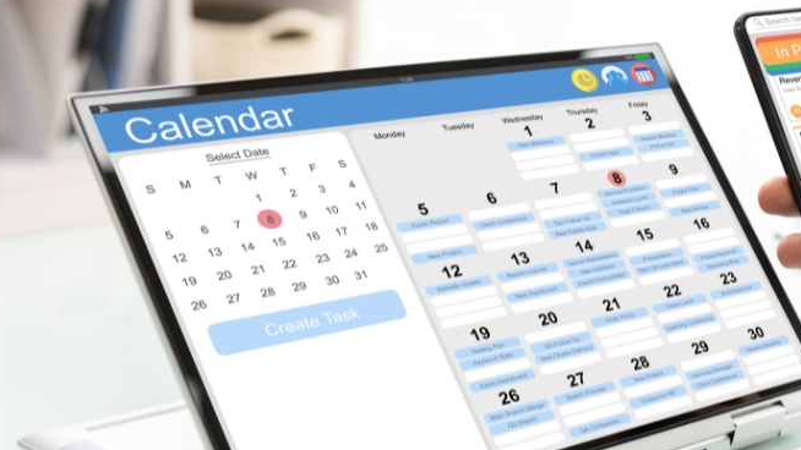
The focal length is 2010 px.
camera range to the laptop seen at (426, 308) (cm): 95.9
